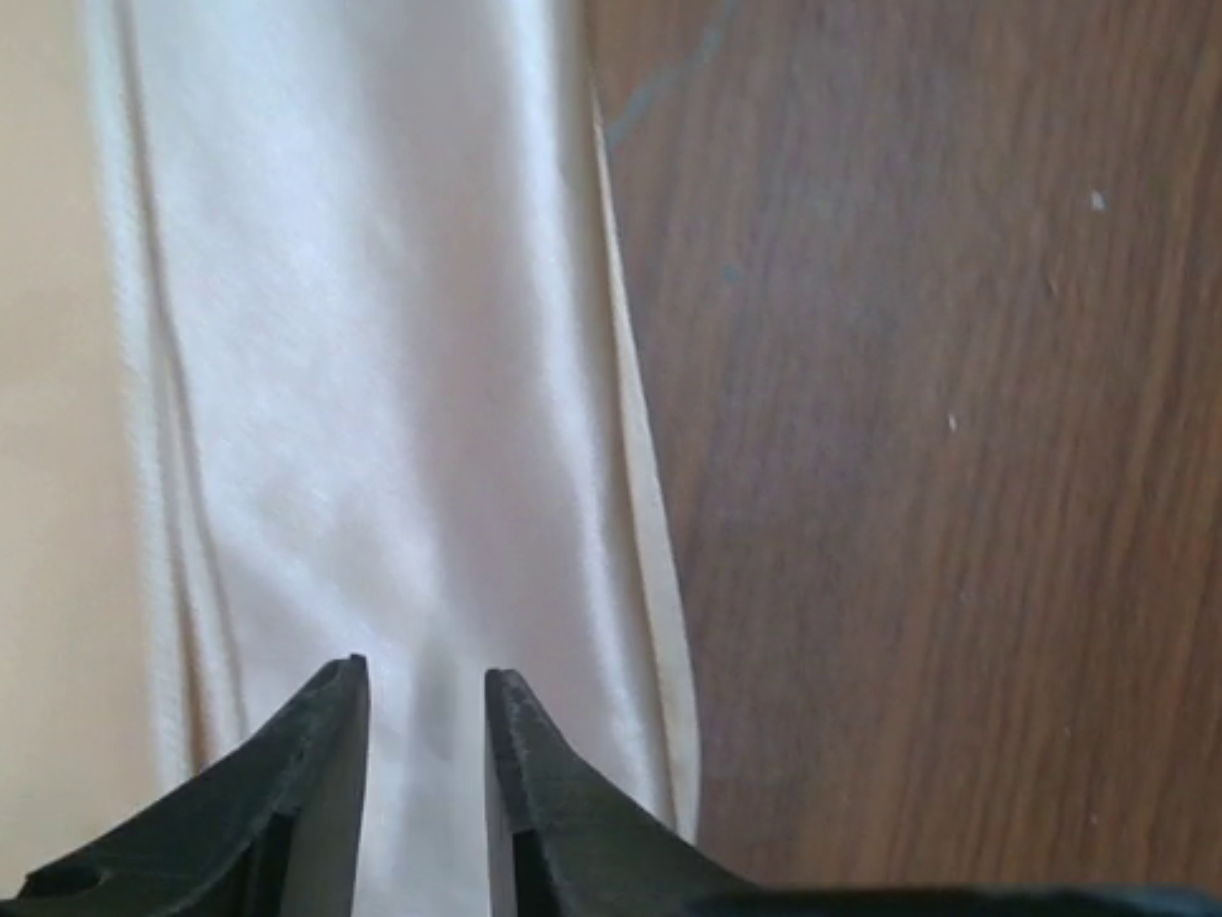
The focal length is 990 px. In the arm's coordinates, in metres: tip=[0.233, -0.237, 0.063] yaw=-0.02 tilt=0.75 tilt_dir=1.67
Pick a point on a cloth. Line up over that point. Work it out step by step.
Cloth: at (200, 347)
Where the gripper would land: (461, 622)
Offset right in the picture ≈ -0.052 m
Offset up in the picture ≈ 0.054 m
Picture right, in the arm's axes = (cos(yaw), sin(yaw)) = (cos(-0.02), sin(-0.02)) = (1.000, -0.020)
Picture up, in the arm's axes = (-sin(yaw), cos(yaw)) = (0.020, 1.000)
Move = offset right * picture right + offset up * picture up = -0.052 * (1.000, -0.020) + 0.054 * (0.020, 1.000) = (-0.051, 0.055) m
Goal = tip + move = (0.233, -0.237) + (-0.051, 0.055) = (0.182, -0.182) m
Length of the move = sqrt((-0.051)^2 + 0.055^2) = 0.075 m
Already lined up (within 0.02 m)? 0.075 >= 0.02, so no
